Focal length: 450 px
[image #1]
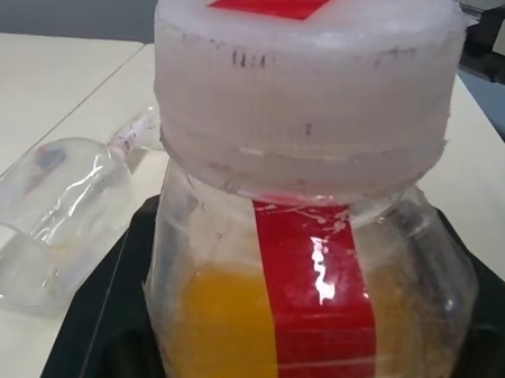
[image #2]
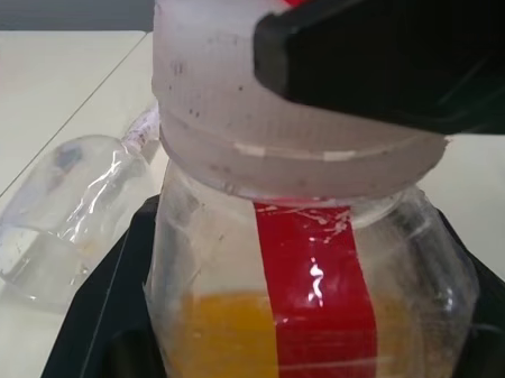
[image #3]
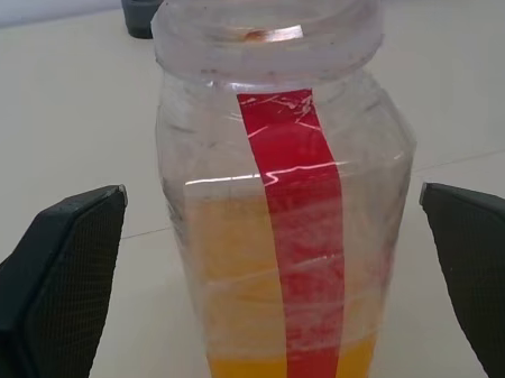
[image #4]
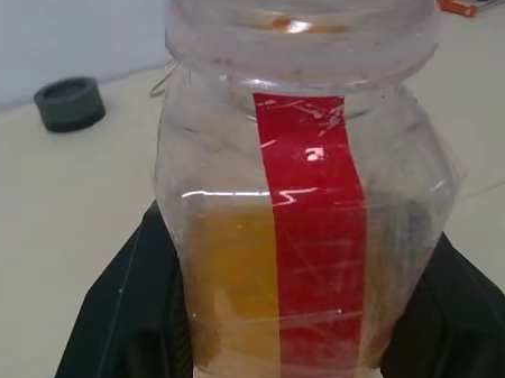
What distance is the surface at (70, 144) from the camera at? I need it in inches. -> I'd estimate 17.4 inches.
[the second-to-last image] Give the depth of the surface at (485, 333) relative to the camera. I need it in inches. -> It's roughly 3.2 inches from the lens.
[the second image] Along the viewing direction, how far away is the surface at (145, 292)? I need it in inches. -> About 2.5 inches.
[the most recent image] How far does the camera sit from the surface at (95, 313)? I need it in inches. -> That's 2.4 inches.
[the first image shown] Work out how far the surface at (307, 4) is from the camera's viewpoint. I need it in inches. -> Around 2.4 inches.
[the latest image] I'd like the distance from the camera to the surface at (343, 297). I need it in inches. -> Roughly 2.5 inches from the viewpoint.
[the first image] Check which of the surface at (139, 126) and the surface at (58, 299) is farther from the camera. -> The more distant is the surface at (139, 126).
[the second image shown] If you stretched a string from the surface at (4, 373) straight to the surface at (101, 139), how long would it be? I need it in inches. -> It comes to 5.2 inches.
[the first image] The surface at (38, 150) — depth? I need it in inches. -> Around 10.0 inches.
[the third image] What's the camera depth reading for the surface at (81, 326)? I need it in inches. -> That's 2.9 inches.
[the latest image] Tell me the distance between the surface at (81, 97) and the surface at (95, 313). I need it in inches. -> My estimate is 17.5 inches.
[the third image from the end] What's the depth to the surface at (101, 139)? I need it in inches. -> Roughly 10.3 inches.
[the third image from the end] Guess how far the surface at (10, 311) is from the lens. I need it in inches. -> The camera is 9.6 inches from the surface at (10, 311).
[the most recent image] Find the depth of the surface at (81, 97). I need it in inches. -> The camera is 18.1 inches from the surface at (81, 97).
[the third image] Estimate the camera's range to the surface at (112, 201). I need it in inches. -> That's 3.6 inches.
